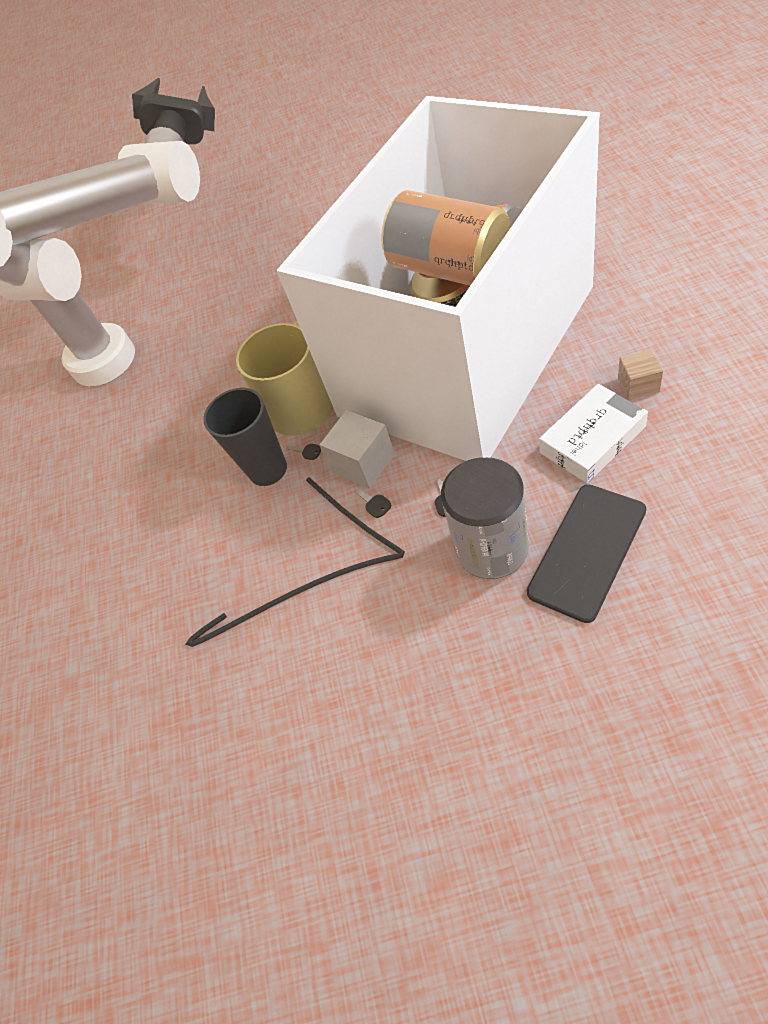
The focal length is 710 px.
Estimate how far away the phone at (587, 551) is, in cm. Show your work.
Real size: about 6.7 cm
Edge pixels: (555, 536), (619, 566)
Size in the image = sqrt((619 - 555)^2 + (566 - 536)^2) = 71 px
Depth = focal length * real size / size in the image = 710 * 6.7 / 71 = 67.0 cm
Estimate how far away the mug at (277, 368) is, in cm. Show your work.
Real size: about 13.0 cm
Edge pixels: (261, 329), (304, 433)
Size in the image = sqrt((304 - 261)^2 + (433 - 329)^2) = 113 px
Depth = focal length * real size / size in the image = 710 * 13.0 / 113 = 81.7 cm
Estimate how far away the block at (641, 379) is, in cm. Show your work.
Real size: about 4.7 cm
Edge pixels: (635, 353), (645, 395)
Size in the image = sqrt((645 - 635)^2 + (395 - 353)^2) = 43 px
Depth = focal length * real size / size in the image = 710 * 4.7 / 43 = 77.6 cm
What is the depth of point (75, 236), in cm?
121.6
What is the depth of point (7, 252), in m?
0.795
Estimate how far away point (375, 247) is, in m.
0.798
